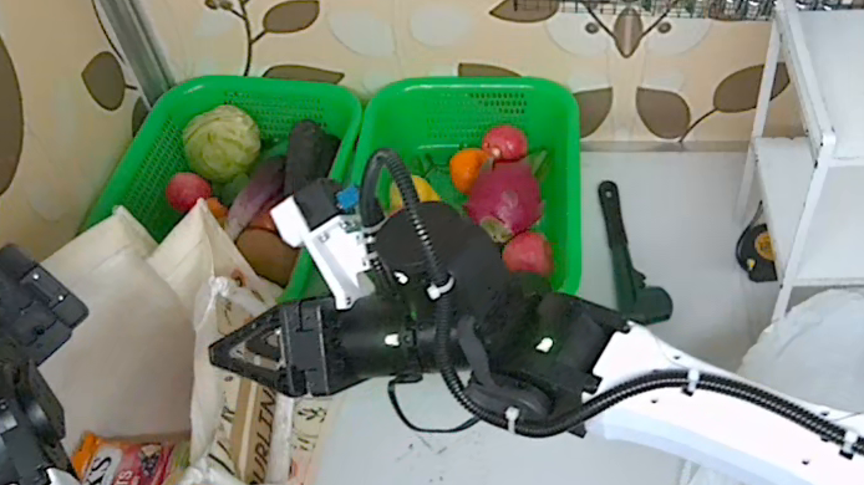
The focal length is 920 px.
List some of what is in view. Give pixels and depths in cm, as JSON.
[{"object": "black yellow tape measure", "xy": [752, 259], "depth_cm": 107.3}, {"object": "green cabbage", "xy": [222, 142], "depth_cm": 111.9}]
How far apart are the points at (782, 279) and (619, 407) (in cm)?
39.8
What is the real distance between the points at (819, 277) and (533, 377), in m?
0.43
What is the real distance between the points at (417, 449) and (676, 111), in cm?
55.9
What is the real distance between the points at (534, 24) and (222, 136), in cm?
40.6
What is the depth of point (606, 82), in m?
1.19
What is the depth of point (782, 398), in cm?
53.5
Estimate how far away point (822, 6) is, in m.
0.90
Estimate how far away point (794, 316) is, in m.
0.94
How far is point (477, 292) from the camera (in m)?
0.57
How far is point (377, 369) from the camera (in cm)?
63.4
